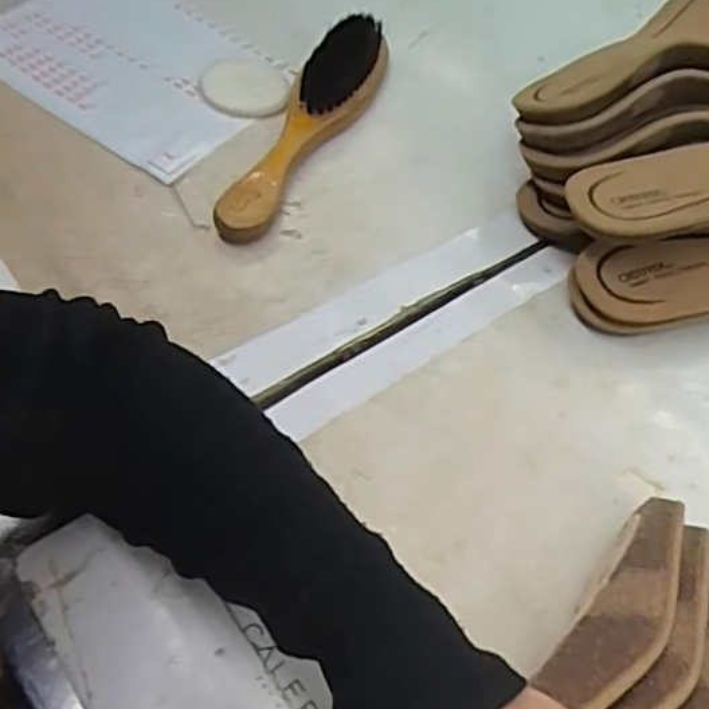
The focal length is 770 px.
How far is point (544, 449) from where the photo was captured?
0.40 metres

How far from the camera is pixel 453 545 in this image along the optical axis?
0.37 m

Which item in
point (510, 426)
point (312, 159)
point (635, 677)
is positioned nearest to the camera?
point (635, 677)

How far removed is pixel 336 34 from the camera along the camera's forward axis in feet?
1.82

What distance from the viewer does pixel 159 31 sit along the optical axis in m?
0.56

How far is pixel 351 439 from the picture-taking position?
40.4cm

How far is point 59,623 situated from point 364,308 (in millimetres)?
223

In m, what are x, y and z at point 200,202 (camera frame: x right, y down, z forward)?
(-0.096, -0.095, 0.487)

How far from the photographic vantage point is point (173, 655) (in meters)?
0.34

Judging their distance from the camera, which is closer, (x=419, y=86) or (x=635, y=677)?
(x=635, y=677)

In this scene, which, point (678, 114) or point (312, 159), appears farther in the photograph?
point (312, 159)

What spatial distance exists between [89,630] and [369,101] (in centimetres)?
39.1

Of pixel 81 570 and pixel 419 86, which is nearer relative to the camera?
pixel 81 570

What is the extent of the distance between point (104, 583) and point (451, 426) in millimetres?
187

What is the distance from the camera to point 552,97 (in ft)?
1.56

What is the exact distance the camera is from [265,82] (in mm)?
548

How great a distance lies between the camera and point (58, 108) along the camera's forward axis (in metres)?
0.53

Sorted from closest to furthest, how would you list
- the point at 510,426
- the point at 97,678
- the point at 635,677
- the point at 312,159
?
the point at 635,677 < the point at 97,678 < the point at 510,426 < the point at 312,159

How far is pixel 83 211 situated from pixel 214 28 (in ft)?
0.67

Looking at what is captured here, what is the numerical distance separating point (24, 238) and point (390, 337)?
22.3 cm

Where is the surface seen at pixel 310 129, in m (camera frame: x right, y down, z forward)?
(-0.029, -0.150, 0.518)

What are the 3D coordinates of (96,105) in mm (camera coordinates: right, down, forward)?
(-174, -168, 529)

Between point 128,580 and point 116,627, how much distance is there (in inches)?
0.83
